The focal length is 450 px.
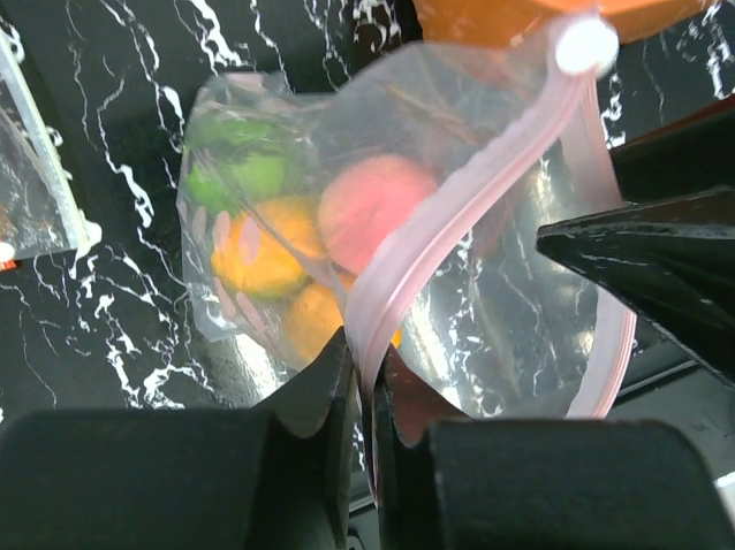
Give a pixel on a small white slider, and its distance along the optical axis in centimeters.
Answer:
(585, 45), 13.5 centimeters

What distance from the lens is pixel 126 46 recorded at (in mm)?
361

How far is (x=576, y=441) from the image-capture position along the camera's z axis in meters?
0.034

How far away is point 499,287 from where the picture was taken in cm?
40.2

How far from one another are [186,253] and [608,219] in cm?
33.2

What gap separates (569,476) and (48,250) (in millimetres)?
425

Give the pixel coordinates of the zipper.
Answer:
(460,196)

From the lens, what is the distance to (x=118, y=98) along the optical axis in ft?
1.192

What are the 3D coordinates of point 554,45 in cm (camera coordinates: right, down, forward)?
(5.8, -7.2, 13.9)

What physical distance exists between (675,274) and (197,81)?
368 mm

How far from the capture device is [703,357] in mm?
135

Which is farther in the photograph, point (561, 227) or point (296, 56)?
point (296, 56)

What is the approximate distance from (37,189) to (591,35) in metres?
0.387

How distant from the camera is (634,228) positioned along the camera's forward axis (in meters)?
0.128

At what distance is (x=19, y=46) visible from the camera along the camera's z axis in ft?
1.154

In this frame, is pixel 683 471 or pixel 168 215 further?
pixel 168 215

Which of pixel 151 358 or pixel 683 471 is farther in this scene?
pixel 151 358

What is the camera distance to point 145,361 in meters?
0.384

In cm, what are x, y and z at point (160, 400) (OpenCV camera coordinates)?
(-18.0, 11.0, 38.8)
